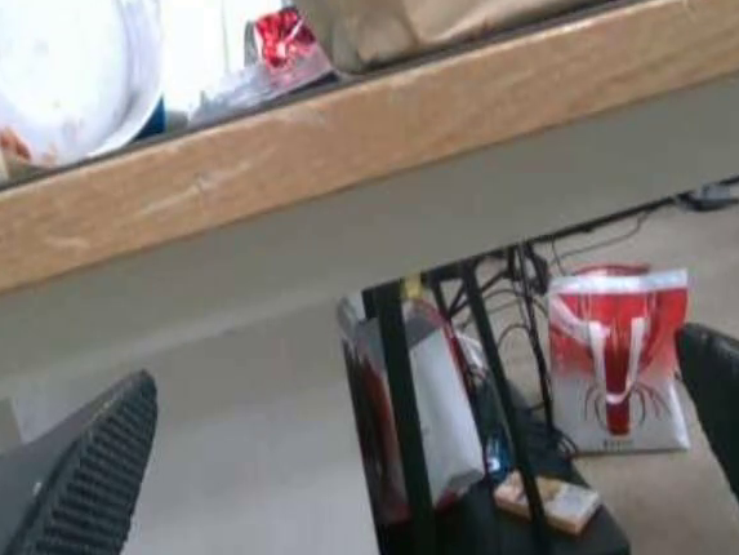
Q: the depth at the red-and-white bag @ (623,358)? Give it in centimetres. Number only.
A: 137.1
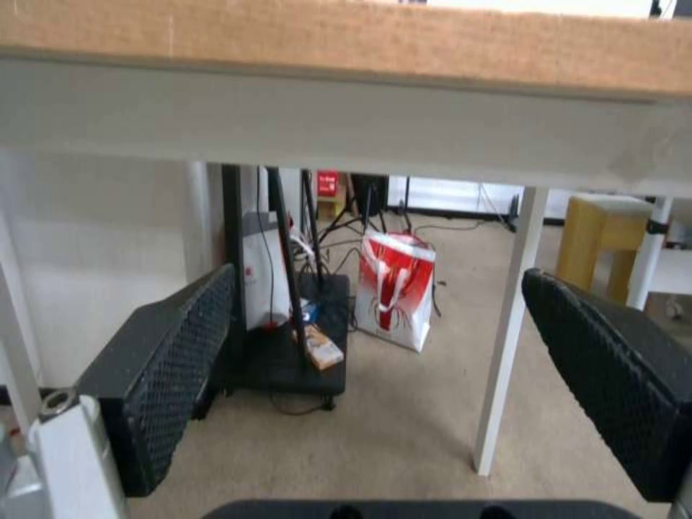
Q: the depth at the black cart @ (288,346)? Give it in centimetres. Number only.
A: 120.5
